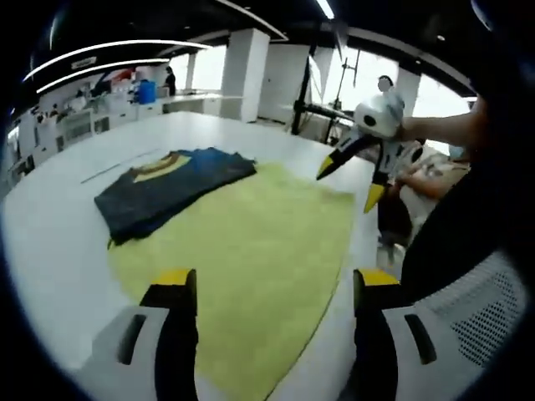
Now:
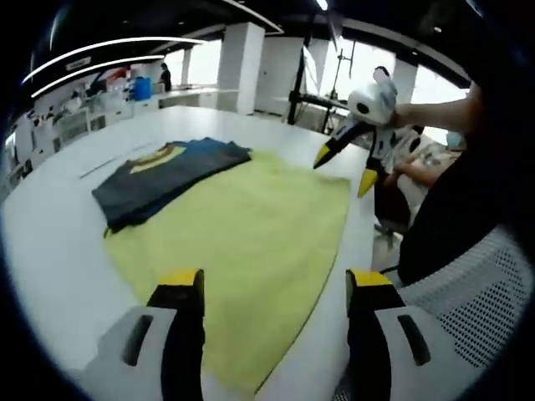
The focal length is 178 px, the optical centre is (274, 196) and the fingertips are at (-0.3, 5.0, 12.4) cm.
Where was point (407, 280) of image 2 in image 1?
[409, 298]
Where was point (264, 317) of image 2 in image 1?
[270, 330]
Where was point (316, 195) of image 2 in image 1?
[321, 209]
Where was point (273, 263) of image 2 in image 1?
[279, 278]
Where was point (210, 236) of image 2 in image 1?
[216, 252]
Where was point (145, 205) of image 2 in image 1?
[149, 218]
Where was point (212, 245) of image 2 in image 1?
[218, 261]
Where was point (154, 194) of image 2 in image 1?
[158, 206]
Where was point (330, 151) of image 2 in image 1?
[334, 163]
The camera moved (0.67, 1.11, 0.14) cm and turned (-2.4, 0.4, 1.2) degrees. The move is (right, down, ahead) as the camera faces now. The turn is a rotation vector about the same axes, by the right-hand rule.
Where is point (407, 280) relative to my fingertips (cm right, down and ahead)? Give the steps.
Same point in image 1: (409, 298)
Lens distortion: too large to triangulate
Depth ≈ 13.0 cm
Right of the camera ≈ 13.8 cm
Down from the camera ≈ 8.7 cm
Offset = (right, down, depth) - fingertips = (13.8, 8.7, 13.0) - (-0.3, 5.0, 12.4) = (14.1, 3.7, 0.6) cm
If I closed now, would that point be between the fingertips? no
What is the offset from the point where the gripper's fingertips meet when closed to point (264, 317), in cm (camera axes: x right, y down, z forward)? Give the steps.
Same point in image 1: (270, 330)
Lens distortion: too large to triangulate
Depth ≈ 12.4 cm
Right of the camera ≈ -0.8 cm
Down from the camera ≈ 10.3 cm
Offset = (right, down, depth) - fingertips = (-0.8, 10.3, 12.4) - (-0.3, 5.0, 12.4) = (-0.5, 5.3, 0.0) cm
If I closed now, would that point be between the fingertips? no
